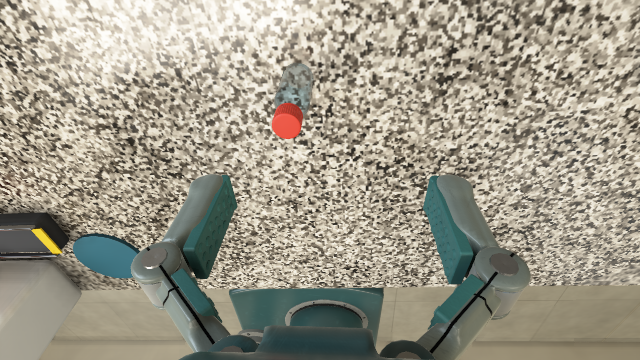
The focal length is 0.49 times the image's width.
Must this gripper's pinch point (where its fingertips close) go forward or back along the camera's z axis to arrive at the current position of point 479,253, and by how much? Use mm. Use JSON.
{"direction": "back", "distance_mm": 34}

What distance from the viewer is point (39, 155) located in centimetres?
38.6

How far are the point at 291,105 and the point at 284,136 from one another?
2.4 cm

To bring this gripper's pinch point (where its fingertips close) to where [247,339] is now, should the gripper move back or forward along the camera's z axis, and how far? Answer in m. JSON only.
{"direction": "back", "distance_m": 0.050}

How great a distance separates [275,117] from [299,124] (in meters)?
0.018

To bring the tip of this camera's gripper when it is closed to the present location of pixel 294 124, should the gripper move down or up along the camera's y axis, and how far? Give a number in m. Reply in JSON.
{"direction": "up", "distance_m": 0.044}

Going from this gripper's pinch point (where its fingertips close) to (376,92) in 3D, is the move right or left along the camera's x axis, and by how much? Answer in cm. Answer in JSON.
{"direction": "right", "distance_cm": 5.2}

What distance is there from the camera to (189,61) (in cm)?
30.8

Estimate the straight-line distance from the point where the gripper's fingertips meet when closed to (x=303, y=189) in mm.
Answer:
284

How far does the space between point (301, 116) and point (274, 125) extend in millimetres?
22

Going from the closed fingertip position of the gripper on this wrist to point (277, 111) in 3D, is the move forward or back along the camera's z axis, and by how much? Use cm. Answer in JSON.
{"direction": "forward", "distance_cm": 12.1}

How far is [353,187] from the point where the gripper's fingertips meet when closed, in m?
0.280

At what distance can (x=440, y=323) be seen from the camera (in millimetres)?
75

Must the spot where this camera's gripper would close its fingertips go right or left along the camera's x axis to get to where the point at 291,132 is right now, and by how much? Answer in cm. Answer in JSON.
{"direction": "left", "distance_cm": 2.4}

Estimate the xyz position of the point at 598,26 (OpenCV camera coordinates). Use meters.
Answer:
(0.235, -0.130, 0.275)

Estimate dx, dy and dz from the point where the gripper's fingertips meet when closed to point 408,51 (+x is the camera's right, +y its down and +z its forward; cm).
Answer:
(7.7, -12.0, 17.4)

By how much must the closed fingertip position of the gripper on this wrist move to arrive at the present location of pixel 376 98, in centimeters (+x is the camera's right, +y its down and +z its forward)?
(5.3, -8.5, 20.4)

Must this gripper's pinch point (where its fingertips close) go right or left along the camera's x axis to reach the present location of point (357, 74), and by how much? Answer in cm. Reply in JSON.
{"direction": "right", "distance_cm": 3.3}

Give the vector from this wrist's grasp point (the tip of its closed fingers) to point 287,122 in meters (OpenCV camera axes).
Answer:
(-0.027, -0.045, 0.117)

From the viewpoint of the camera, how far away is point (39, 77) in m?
0.324
